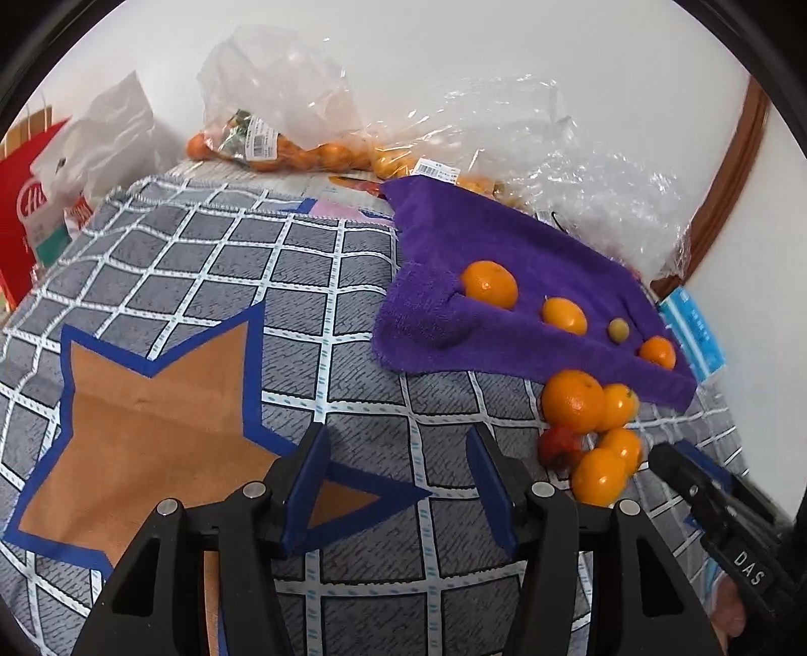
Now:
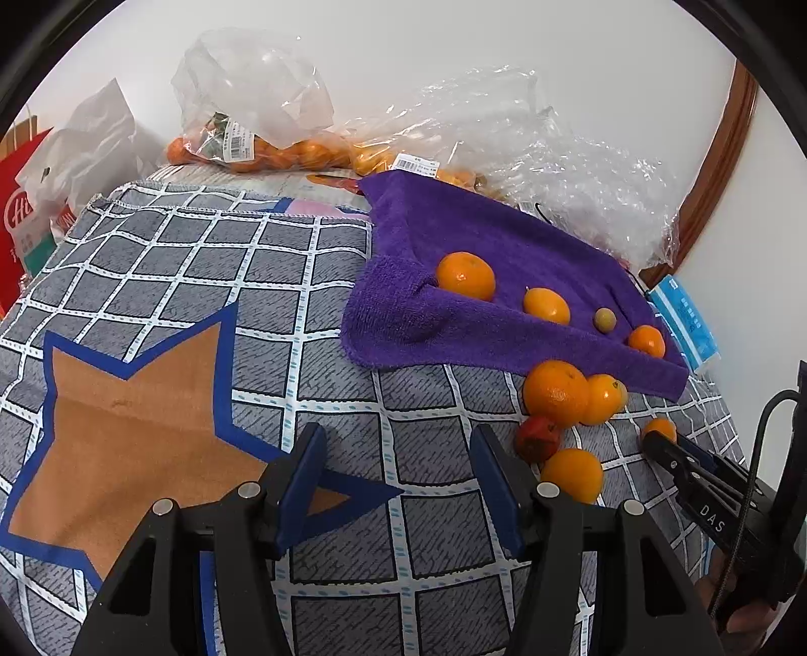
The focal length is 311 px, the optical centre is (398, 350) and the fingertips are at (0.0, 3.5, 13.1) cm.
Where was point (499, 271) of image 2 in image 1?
[520, 280]
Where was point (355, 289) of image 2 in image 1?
[387, 295]
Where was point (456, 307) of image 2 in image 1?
[482, 316]
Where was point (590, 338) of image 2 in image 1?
[604, 349]
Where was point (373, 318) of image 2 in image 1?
[405, 324]
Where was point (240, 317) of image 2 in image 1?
[267, 317]
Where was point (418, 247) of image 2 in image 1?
[445, 254]
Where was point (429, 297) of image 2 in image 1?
[459, 305]
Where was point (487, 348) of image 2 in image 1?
[509, 356]
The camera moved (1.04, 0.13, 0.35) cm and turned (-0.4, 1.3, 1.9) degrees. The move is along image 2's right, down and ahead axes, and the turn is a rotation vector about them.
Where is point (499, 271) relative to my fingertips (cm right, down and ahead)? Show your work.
In image 1: (520, 280)
Lens distortion: small
With the camera's turn undone = (520, 280) rotated by (0.4, -1.3, -1.9) degrees = (510, 274)
Shift in x = 510 − 499 = 11 px
Pixels from centre = 510 − 398 = 112 px
Depth = (focal length × move right − pixels from centre × move ahead) ÷ shift = (311 × 1.04 − 112 × 0.35) ÷ 11 = (323.44 − 39.2) ÷ 11 = 284.24 ÷ 11 = 25.8 cm
Right of the camera ≈ 8.8 cm
Down from the camera ≈ -7.0 cm
From the fingertips = (right, down, depth) − fingertips = (8.8, -7.0, 25.8) − (0.0, 3.5, 13.1) = (8.8, -10.5, 12.7) cm
Between the fingers? no
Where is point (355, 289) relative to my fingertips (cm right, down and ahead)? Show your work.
In image 1: (387, 295)
Lens distortion: small
With the camera's turn undone = (387, 295) rotated by (0.4, -1.3, -1.9) degrees = (378, 293)
Shift in x = 378 − 355 = 23 px
Pixels from centre = 378 − 398 = -20 px
Depth = (focal length × move right − pixels from centre × move ahead) ÷ shift = (311 × 1.04 − (-20) × 0.35) ÷ 23 = (323.44 − (-7)) ÷ 23 = 330.44 ÷ 23 = 14.4 cm
Right of the camera = (x − centre x) × depth ÷ focal length = (355 − 398) × 14.4 ÷ 311 = -2.0 cm
Down from the camera = (y − centre y) × depth ÷ focal length = (289 − 350) × 14.4 ÷ 311 = -2.8 cm
From the fingertips = (right, down, depth) − fingertips = (-2.0, -2.8, 14.4) − (0.0, 3.5, 13.1) = (-2.0, -6.3, 1.3) cm
Between the fingers? no
